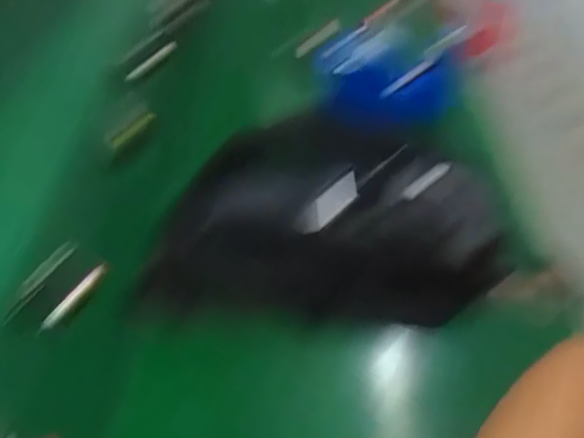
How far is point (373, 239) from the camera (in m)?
0.421
